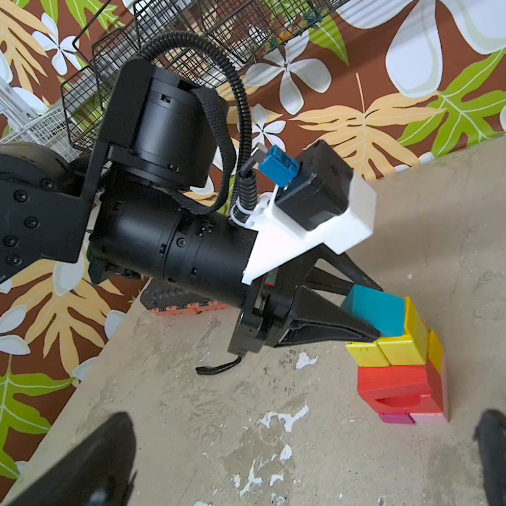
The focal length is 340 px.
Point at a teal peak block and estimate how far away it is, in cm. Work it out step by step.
Pixel: (374, 306)
Edges: (343, 302), (404, 321)
Apparent size = sqrt((404 - 343)^2 + (321 - 302)^2) = 64 px
Real size: about 4.8 cm
Distance = focal length * real size / apparent size = 340 * 4.8 / 64 = 25.5 cm
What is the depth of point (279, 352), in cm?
45.9
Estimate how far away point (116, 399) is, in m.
0.595
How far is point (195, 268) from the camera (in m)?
0.224
